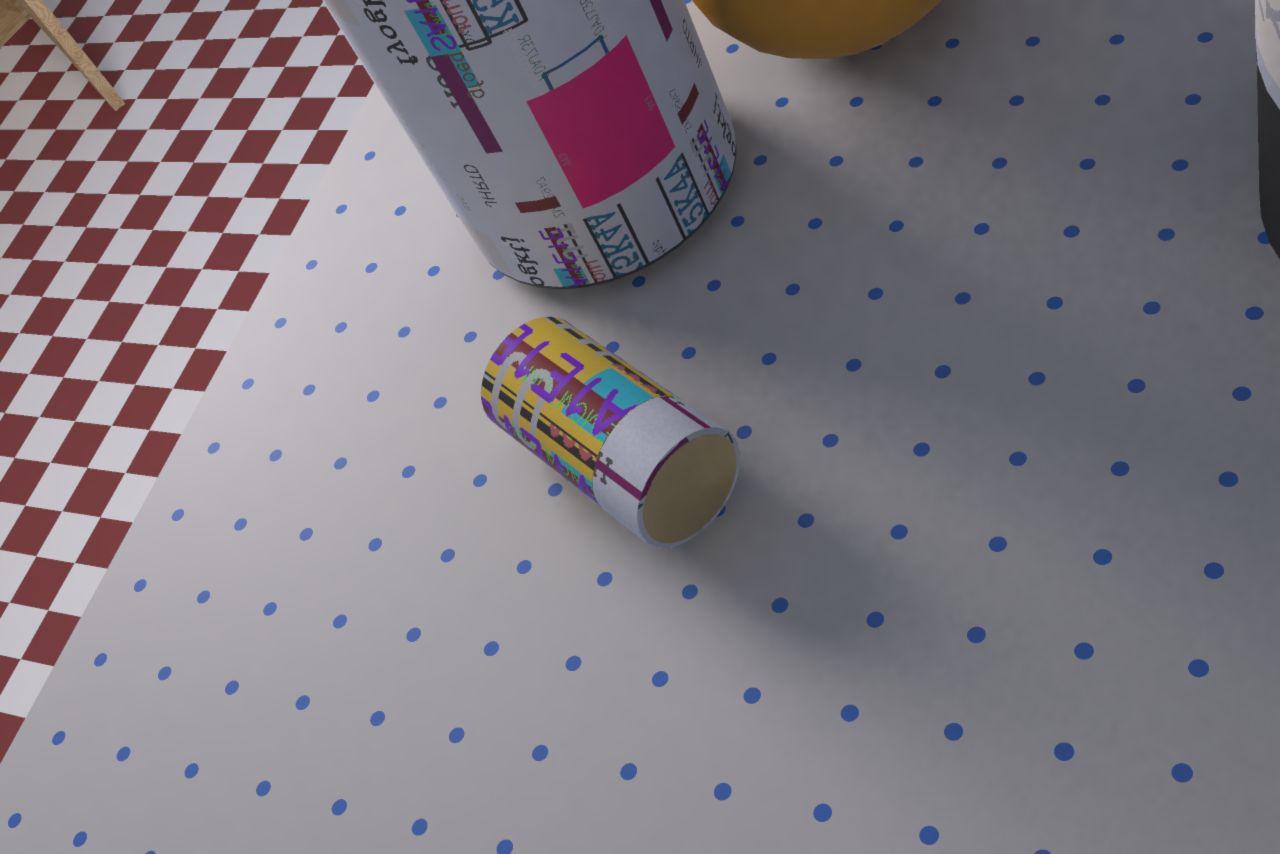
* **range to the spot at 449,222:** 37 centimetres
* **direct distance the battery near 611,431–the spot at 535,43:** 7 centimetres
* **Distance (the spot at 676,380, the spot at 1048,778):** 11 centimetres
* **direct distance the spot at 591,241–the spot at 449,222:** 6 centimetres
